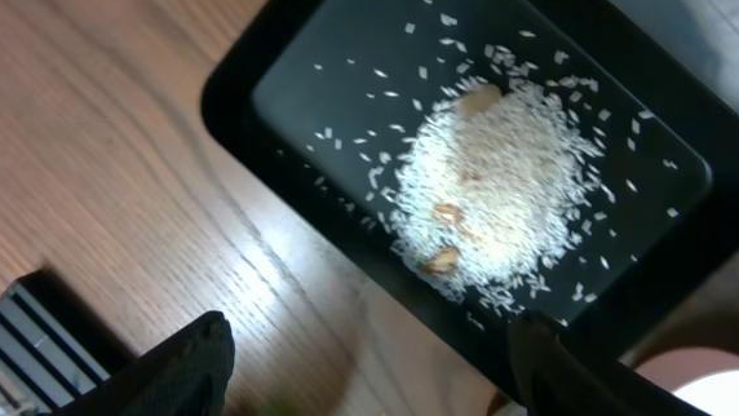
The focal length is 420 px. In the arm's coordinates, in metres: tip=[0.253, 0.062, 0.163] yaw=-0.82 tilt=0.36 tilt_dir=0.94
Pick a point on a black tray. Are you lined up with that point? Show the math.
Black tray: at (328, 22)
Where the gripper would land: (385, 209)
Offset right in the picture ≈ -0.035 m
Offset up in the picture ≈ 0.115 m
Picture right, in the arm's axes = (cos(yaw), sin(yaw)) = (cos(-0.82), sin(-0.82)) = (0.682, -0.731)
Picture up, in the arm's axes = (-sin(yaw), cos(yaw)) = (0.731, 0.682)
Move = offset right × picture right + offset up × picture up = -0.035 × (0.682, -0.731) + 0.115 × (0.731, 0.682) = (0.060, 0.104) m
Goal = tip + move = (0.253, 0.062) + (0.060, 0.104) = (0.313, 0.166) m
Distance to move = √(0.060² + 0.104²) = 0.120 m
Lined up (within 0.02 m)? 0.120 ≥ 0.02, so no
